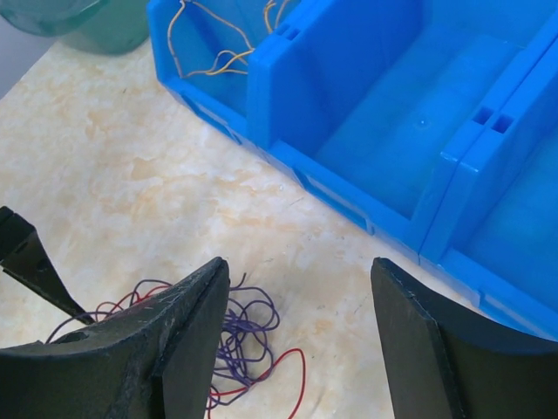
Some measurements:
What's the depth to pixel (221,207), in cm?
36.3 cm
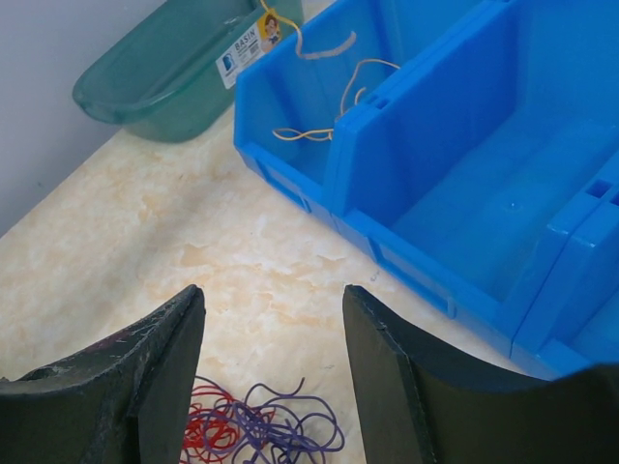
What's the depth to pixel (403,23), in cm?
45.0 cm
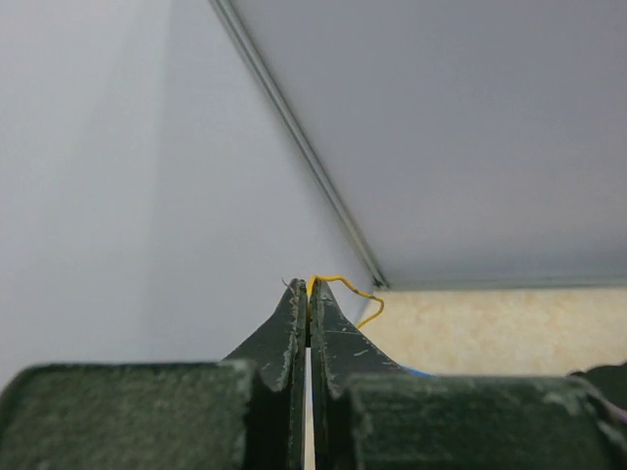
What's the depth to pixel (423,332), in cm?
94.1 cm
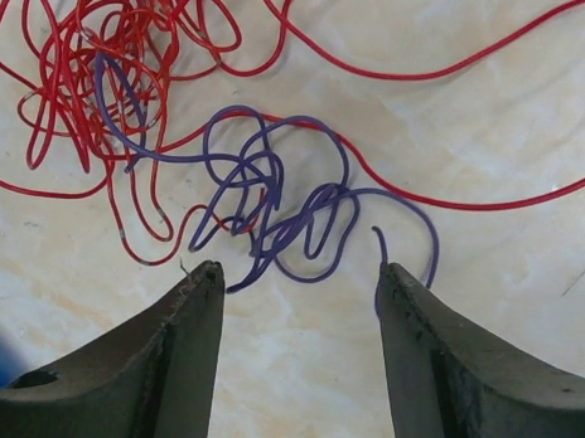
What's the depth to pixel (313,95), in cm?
18.5 cm
